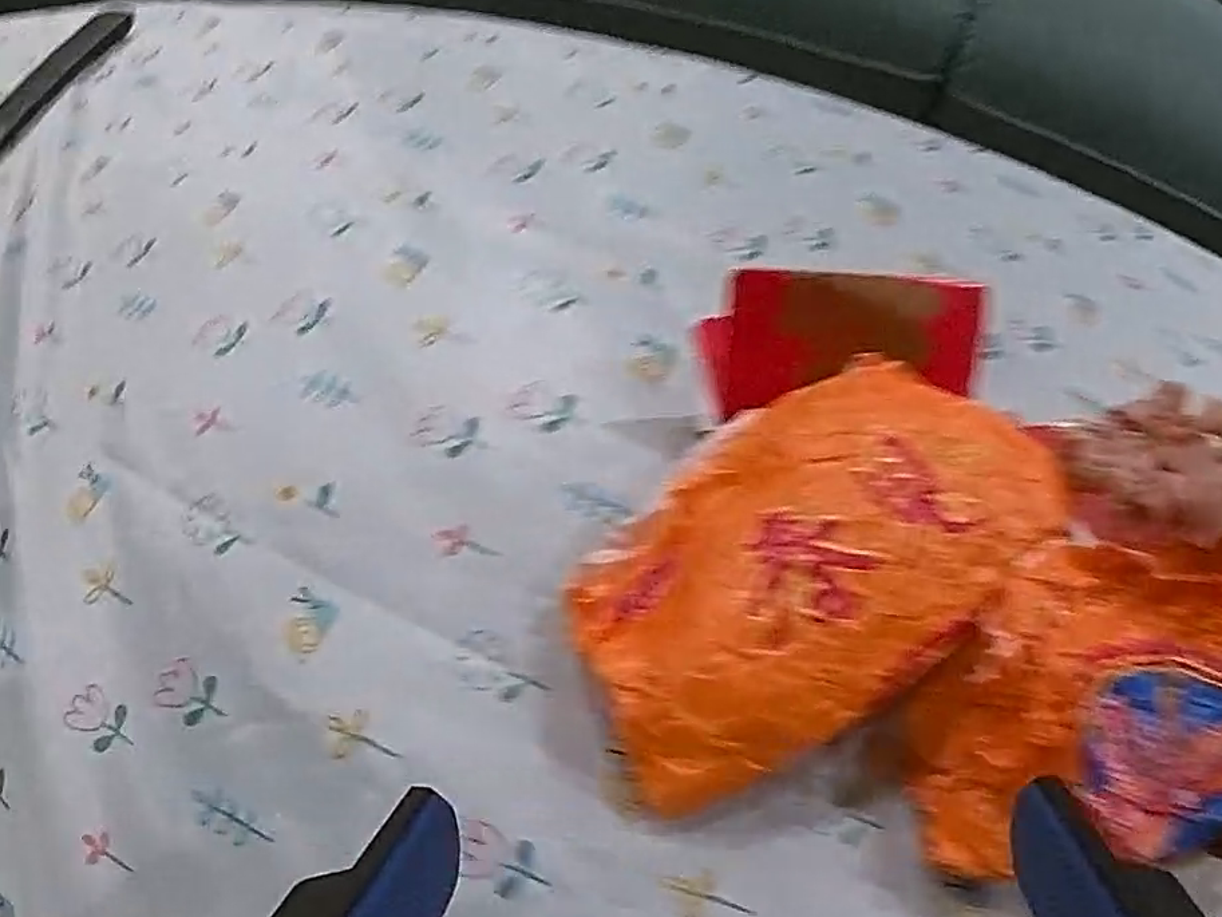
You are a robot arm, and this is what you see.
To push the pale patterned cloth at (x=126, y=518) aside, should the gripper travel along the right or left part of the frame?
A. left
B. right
A. left
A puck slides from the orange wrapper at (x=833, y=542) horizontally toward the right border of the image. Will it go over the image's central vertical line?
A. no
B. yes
A. no
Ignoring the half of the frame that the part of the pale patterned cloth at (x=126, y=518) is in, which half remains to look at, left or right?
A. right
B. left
A. right
